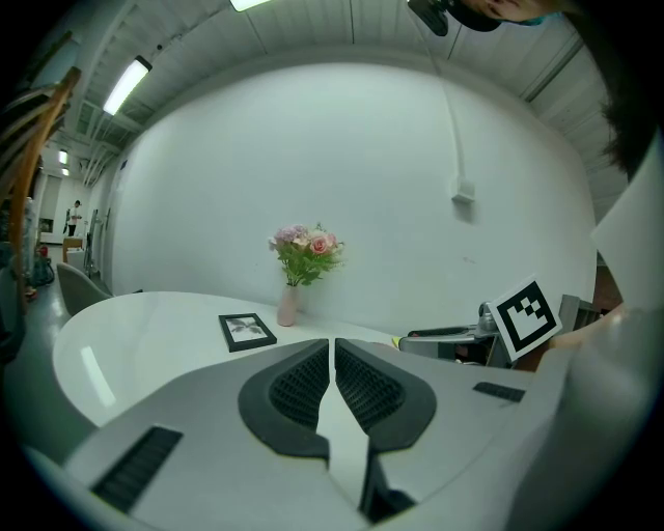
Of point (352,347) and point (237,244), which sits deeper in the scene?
point (237,244)
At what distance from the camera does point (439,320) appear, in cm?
52.8
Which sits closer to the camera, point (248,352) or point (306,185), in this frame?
point (248,352)
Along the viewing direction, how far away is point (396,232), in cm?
54.3
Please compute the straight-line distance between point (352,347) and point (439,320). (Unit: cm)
62.5
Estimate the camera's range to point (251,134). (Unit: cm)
61.8
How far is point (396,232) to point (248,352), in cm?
57.9
